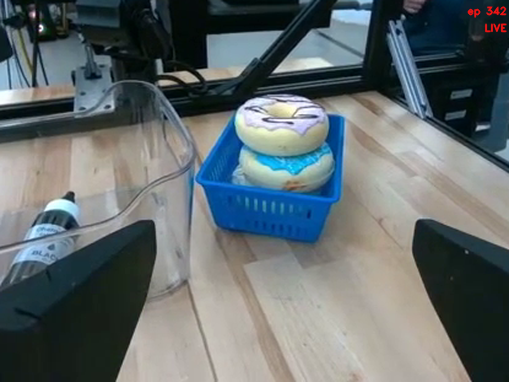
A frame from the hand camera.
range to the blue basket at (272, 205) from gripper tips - 20.4 cm
